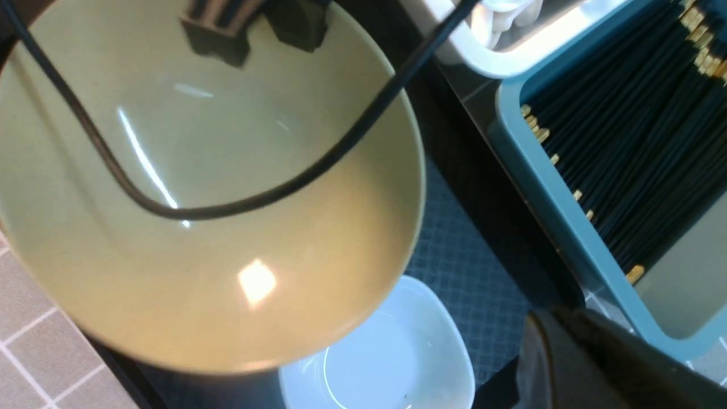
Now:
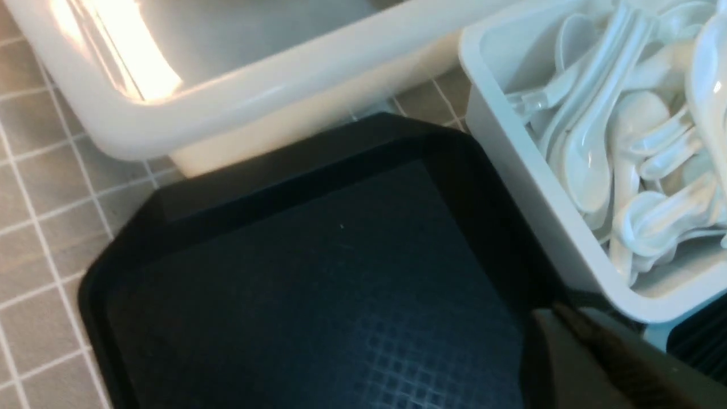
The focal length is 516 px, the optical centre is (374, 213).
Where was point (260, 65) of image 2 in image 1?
out of view
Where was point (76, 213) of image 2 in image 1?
out of view
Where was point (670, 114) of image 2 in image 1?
out of view
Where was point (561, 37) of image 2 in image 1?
out of view
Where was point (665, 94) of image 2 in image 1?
out of view
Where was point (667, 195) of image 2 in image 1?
out of view
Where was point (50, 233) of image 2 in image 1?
out of view
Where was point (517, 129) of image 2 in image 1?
out of view
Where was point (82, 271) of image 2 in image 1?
out of view
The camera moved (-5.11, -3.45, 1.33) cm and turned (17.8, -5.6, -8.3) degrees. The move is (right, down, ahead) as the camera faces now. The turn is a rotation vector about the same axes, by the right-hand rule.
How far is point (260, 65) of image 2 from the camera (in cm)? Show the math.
Same point in image 1: out of view, so can't triangulate
Depth ~ 25.0 cm
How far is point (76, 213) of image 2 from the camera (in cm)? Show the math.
Same point in image 1: out of view, so can't triangulate
Depth ~ 35.3 cm
